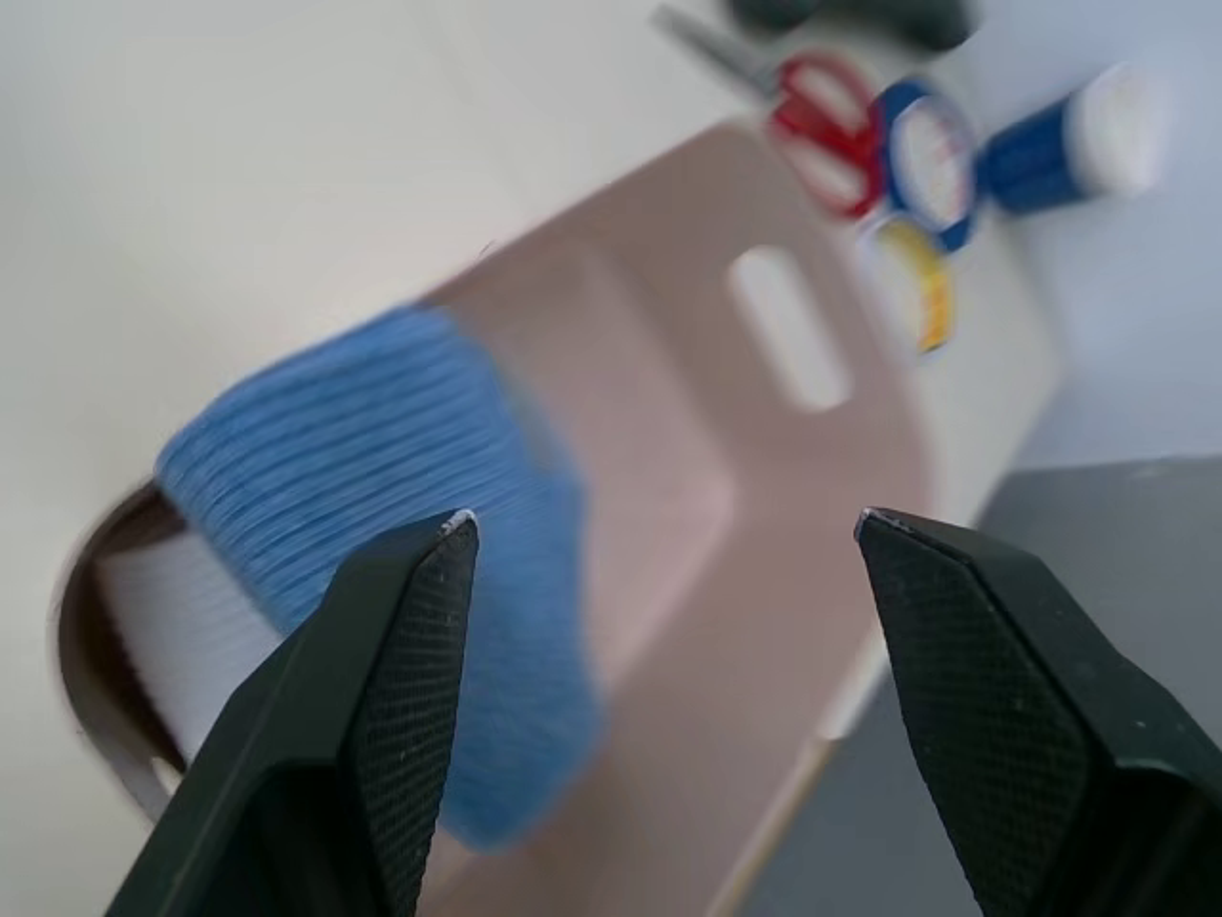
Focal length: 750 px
true width of the blue cup at x=1093, y=144: 6.5 cm
deeper of the blue cup at x=1093, y=144 and the ribbed fabric at x=384, y=428: The blue cup
